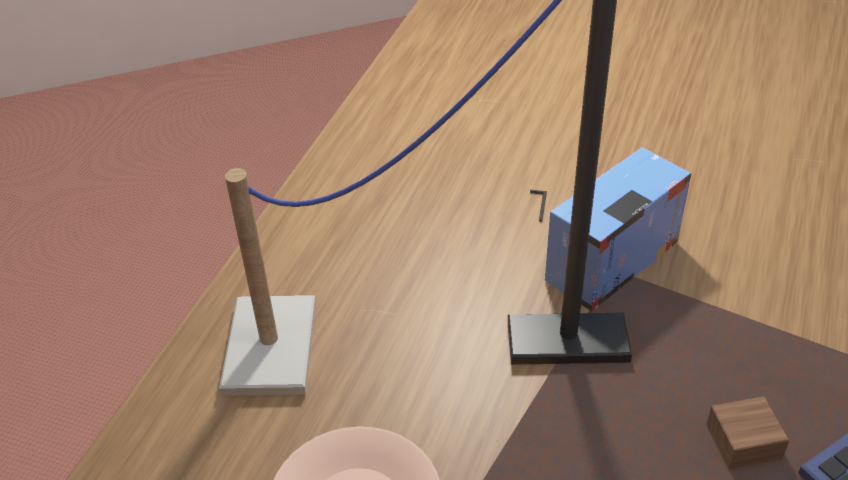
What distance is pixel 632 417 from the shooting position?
2.898 feet

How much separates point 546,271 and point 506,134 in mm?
257

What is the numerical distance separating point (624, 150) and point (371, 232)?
32.7cm

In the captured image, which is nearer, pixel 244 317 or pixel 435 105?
pixel 244 317

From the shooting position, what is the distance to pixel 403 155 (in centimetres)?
79.1

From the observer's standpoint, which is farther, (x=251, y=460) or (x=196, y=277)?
(x=196, y=277)

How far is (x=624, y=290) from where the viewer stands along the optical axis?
1.000 meters

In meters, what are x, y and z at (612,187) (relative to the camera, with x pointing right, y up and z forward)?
(0.187, 0.052, 0.971)

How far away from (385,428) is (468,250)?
0.245m

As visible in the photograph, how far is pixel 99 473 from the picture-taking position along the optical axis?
856 mm

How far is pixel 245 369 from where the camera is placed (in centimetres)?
91.8

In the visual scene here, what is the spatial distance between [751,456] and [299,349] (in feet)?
1.370

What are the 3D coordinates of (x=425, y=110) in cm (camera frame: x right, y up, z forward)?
(0.2, 16.4, 124.2)

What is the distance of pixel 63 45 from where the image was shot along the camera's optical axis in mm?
2772

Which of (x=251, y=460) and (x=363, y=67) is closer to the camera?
(x=251, y=460)

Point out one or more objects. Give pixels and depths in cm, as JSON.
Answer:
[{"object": "block", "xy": [747, 432], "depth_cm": 83.3}]

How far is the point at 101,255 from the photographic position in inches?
91.08

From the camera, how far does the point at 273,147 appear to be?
2603mm
